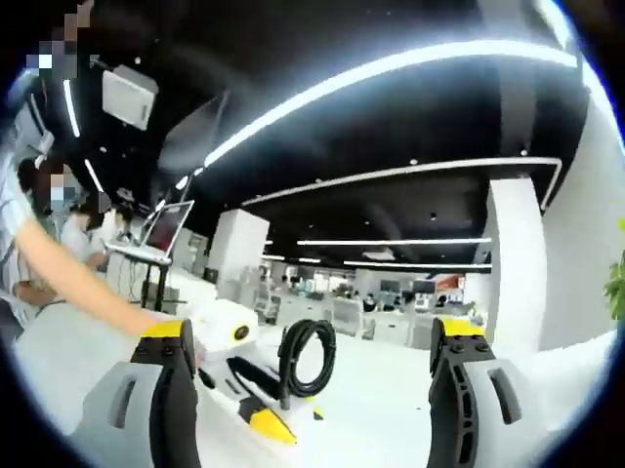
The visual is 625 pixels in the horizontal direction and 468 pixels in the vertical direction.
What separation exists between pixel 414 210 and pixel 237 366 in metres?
3.81

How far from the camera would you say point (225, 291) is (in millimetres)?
3884

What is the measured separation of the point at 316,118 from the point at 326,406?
2.50 m

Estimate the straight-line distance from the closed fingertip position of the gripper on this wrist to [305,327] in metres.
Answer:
0.07

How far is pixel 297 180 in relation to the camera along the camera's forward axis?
3424mm

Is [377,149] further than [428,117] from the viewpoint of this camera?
Yes

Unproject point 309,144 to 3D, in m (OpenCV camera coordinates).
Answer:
(-0.040, -1.191, 2.602)

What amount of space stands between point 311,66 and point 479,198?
3.14 metres

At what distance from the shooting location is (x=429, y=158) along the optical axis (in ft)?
7.41

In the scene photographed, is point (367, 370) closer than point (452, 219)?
Yes

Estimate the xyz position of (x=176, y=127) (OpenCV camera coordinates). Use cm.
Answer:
(-73.7, -57.7, 83.3)

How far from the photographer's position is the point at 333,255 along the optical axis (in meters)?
5.45

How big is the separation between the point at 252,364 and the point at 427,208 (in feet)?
12.40

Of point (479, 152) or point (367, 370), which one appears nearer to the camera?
point (367, 370)

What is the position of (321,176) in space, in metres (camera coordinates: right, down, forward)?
(0.155, -0.897, 3.207)

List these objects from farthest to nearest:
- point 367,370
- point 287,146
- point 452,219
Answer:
point 452,219, point 287,146, point 367,370

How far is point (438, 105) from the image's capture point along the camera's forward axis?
1537mm

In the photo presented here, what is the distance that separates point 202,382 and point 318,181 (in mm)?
3296

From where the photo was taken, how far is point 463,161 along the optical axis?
79.93 inches

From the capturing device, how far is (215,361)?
18.5cm

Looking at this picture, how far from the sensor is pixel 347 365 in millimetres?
503

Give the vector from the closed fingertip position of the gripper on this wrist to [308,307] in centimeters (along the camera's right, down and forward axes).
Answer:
(-6.8, 101.6, 270.8)

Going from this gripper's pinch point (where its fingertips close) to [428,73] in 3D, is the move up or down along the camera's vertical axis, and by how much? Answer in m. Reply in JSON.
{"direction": "up", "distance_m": 1.540}

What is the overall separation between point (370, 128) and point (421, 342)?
2242 mm

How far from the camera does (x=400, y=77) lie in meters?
1.40

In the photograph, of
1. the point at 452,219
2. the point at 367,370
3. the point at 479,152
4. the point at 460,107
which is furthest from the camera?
the point at 452,219

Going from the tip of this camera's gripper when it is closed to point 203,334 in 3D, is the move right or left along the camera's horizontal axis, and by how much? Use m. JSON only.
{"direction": "left", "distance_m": 0.131}
